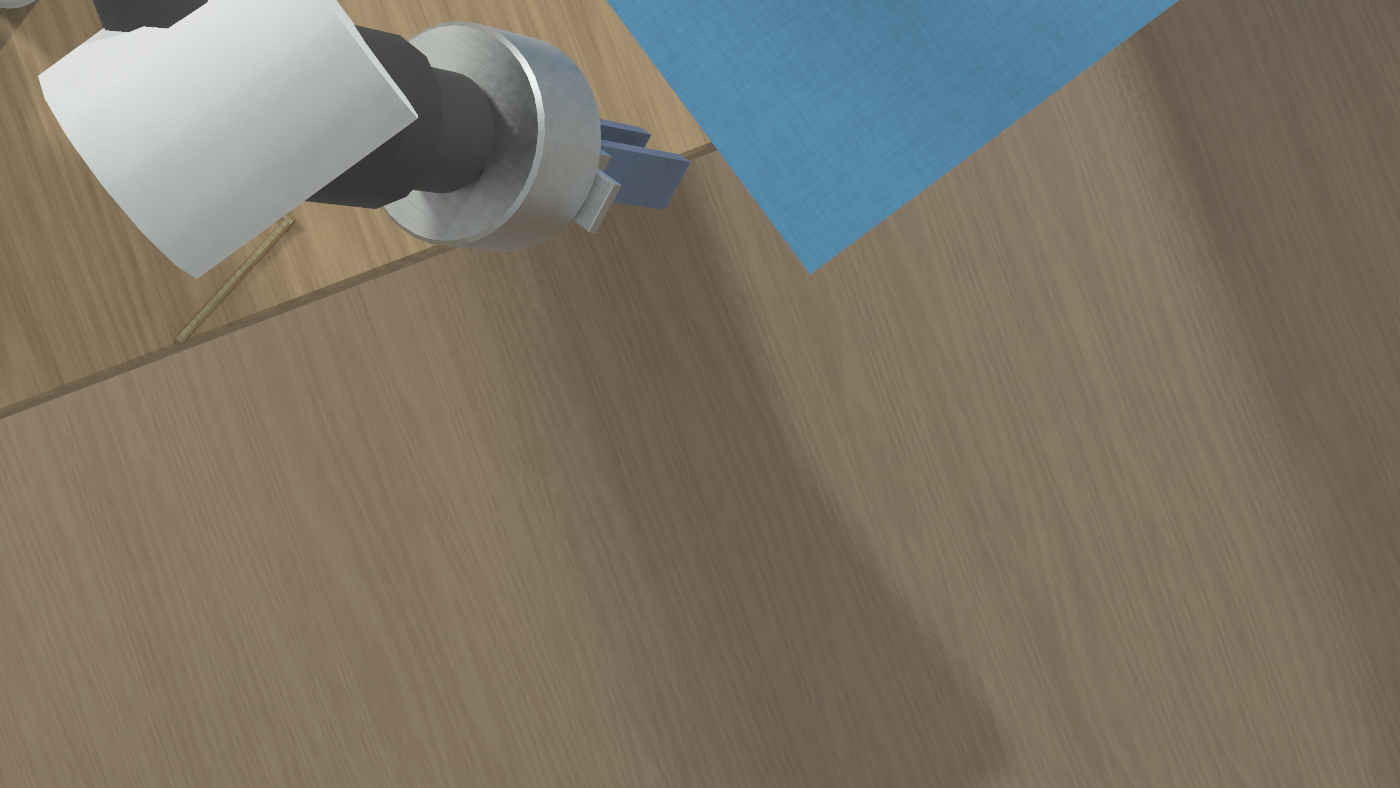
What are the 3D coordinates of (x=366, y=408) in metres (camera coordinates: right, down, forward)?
(-0.279, 0.012, 1.736)

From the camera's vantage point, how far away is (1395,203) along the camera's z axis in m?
1.735

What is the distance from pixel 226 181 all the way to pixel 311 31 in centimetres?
5.2

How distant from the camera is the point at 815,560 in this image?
1736mm

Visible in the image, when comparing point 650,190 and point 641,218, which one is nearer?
point 650,190

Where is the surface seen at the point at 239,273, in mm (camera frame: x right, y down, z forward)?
(-221, -58, 996)

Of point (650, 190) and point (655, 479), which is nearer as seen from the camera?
point (650, 190)

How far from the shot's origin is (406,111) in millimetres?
645

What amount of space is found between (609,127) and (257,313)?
241 millimetres

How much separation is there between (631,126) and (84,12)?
30.4 centimetres

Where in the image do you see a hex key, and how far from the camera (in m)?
(235,277), 0.996 m

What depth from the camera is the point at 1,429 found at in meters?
1.736

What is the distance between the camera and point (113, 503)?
1.736 metres

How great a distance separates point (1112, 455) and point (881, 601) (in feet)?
0.749

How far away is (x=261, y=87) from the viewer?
2.025ft

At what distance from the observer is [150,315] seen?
3.282 ft

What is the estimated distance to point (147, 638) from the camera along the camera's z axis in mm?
1737

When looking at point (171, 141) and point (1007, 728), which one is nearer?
point (171, 141)
